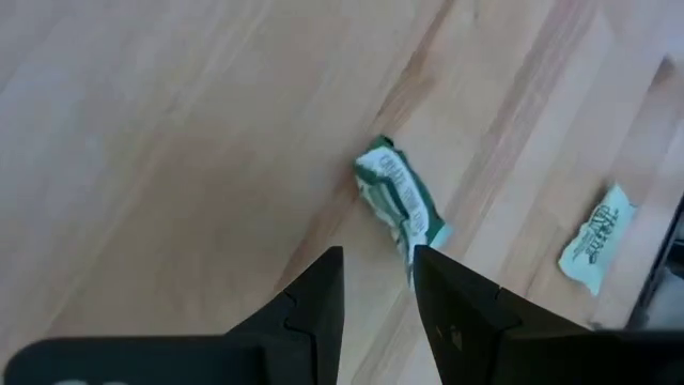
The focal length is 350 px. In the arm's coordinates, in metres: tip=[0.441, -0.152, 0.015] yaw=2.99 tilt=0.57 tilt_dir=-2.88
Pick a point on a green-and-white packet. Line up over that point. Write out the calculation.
Green-and-white packet: at (392, 188)
Going straight down, the gripper lands at: (355, 247)
Error right in the image ≈ 0.009 m
Error up in the image ≈ 0.021 m
Image right, in the arm's axes = (cos(yaw), sin(yaw)) = (cos(2.99), sin(2.99)) = (-0.989, 0.151)
Image up, in the arm's axes = (-sin(yaw), cos(yaw)) = (-0.151, -0.989)
Move = error right × image right + error up × image up = 0.009 × (-0.989, 0.151) + 0.021 × (-0.151, -0.989) = (-0.012, -0.019) m
Goal = tip + move = (0.441, -0.152) + (-0.012, -0.019) = (0.429, -0.171) m
Length of the move = √((-0.012)² + (-0.019)²) = 0.022 m
Lined up before the move (within 0.02 m)? 0.022 ≥ 0.02, so no
